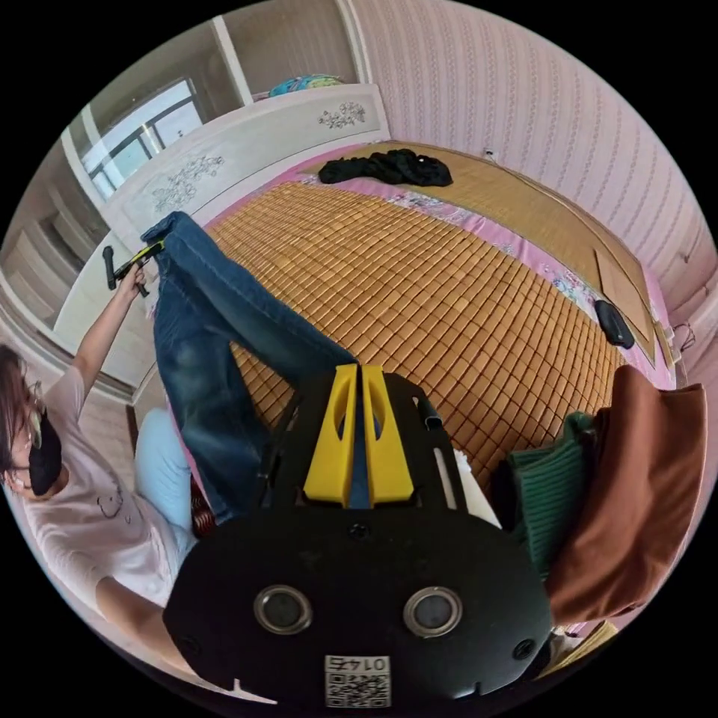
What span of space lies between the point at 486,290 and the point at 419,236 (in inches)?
9.34

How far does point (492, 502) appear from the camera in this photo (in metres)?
0.24

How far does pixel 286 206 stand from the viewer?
689 millimetres

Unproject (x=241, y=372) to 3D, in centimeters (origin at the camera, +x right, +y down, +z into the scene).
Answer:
(-25.2, 1.1, 40.5)

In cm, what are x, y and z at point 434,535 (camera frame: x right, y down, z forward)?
(1.9, 4.3, 4.2)

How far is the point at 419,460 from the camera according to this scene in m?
0.07

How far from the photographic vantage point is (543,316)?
35.1 centimetres

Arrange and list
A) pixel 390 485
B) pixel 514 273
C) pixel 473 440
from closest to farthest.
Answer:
pixel 390 485
pixel 473 440
pixel 514 273

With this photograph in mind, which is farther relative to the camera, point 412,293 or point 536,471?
point 412,293

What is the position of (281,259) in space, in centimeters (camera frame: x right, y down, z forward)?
(-22.7, -30.7, 53.2)

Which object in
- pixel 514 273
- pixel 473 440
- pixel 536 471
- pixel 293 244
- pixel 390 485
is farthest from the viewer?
pixel 293 244

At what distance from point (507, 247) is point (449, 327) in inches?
13.85

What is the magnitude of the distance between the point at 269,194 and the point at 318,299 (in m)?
0.89

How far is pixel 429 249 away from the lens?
1.513 ft

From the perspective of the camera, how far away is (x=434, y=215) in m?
0.53

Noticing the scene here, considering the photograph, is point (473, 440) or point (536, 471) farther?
point (473, 440)

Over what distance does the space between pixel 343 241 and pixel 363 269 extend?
5.45 inches

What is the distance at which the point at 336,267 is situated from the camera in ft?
1.58

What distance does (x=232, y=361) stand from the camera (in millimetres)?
413

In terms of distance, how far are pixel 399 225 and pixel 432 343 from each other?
0.40 m

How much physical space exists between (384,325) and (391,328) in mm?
15

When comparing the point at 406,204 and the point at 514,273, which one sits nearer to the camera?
the point at 514,273

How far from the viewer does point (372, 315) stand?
0.41m
